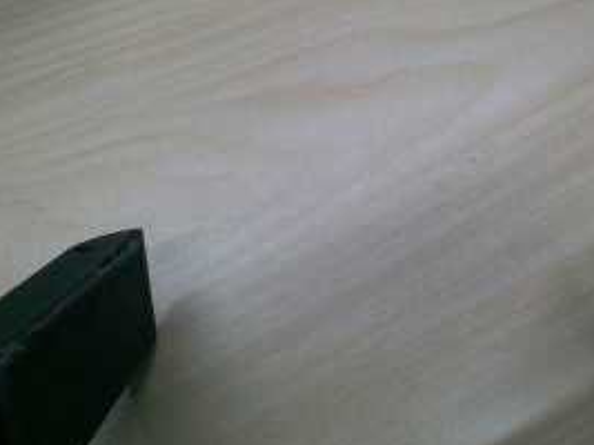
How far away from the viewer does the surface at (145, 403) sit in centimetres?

approx. 9.2 cm

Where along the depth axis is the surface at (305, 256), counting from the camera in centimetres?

approx. 10.3 cm

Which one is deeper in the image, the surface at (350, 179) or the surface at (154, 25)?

the surface at (154, 25)

